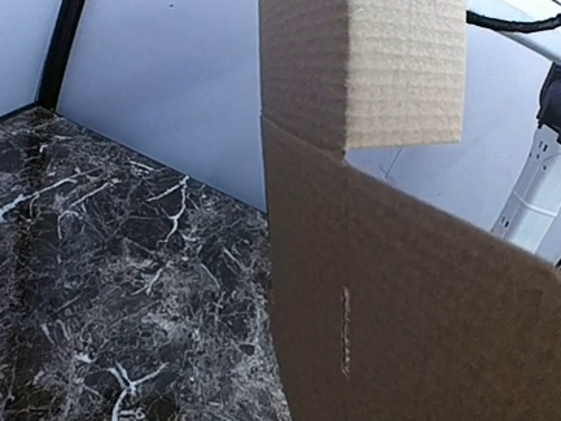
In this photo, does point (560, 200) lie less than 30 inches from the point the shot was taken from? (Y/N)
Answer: Y
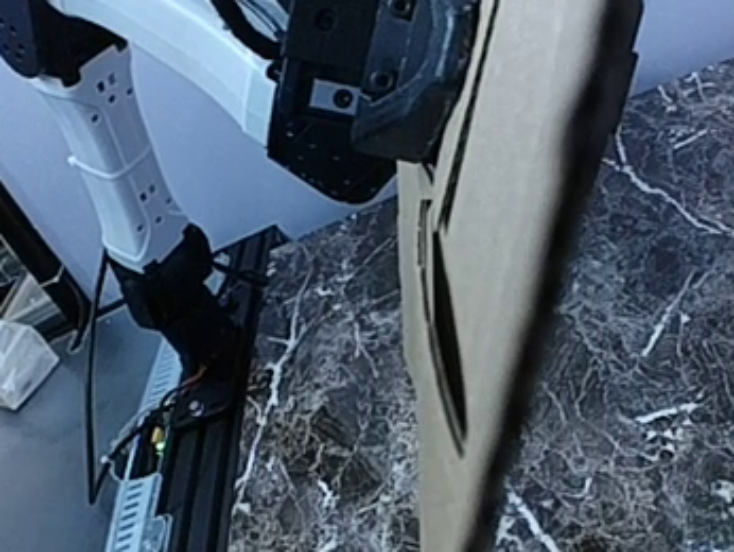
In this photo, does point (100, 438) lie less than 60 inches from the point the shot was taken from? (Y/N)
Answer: Y
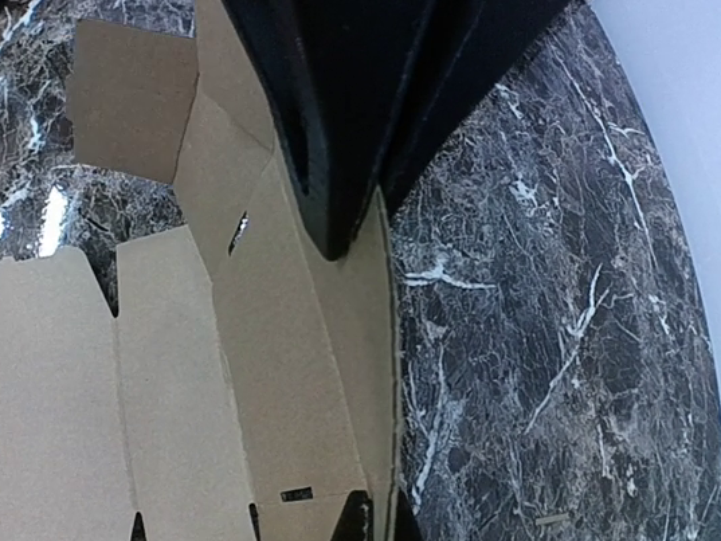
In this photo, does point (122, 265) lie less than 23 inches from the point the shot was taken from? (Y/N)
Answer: Y
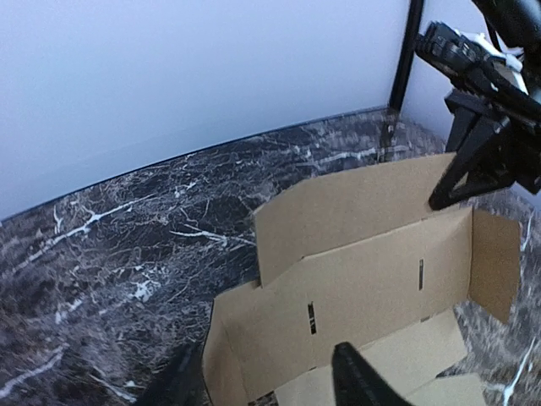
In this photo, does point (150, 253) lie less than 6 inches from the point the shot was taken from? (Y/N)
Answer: N
